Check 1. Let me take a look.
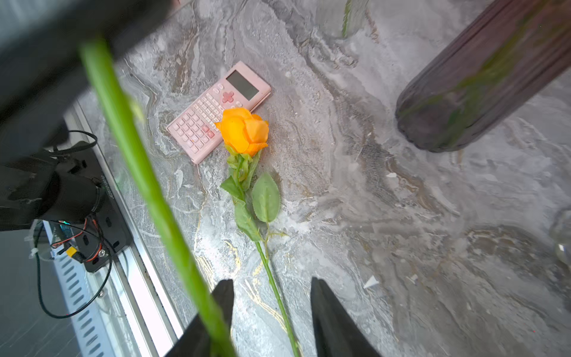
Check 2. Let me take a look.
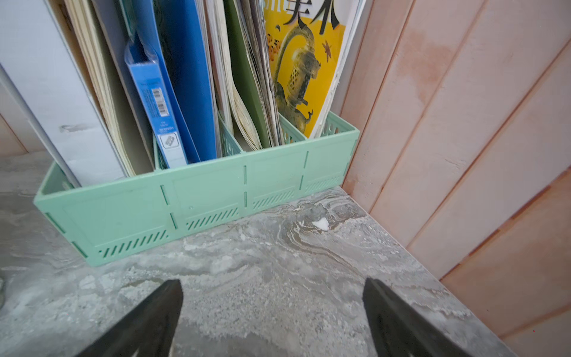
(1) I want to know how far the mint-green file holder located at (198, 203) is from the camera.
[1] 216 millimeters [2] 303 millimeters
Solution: 1
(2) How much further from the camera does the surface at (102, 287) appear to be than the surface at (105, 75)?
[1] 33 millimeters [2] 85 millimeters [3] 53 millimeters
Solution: 1
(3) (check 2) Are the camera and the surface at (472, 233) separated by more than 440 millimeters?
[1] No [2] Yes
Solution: 1
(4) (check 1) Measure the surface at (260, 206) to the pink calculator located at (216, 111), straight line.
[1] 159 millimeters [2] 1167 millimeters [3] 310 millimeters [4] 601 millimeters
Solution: 1
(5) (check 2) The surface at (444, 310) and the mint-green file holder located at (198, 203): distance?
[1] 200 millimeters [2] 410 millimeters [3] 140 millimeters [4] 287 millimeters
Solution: 4
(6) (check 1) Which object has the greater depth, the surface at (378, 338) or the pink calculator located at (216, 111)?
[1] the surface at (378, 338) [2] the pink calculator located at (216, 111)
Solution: 2
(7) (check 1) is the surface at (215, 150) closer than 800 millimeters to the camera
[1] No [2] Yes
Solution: 2
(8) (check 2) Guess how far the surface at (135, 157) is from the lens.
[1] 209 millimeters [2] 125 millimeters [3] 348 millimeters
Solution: 1
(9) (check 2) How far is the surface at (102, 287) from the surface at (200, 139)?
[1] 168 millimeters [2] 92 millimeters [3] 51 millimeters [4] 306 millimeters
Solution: 1
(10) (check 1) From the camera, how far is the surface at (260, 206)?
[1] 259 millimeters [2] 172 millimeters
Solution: 1
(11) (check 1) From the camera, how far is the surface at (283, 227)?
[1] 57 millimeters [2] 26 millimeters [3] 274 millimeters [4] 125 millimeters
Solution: 3
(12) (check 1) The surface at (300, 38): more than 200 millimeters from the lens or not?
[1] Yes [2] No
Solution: 1
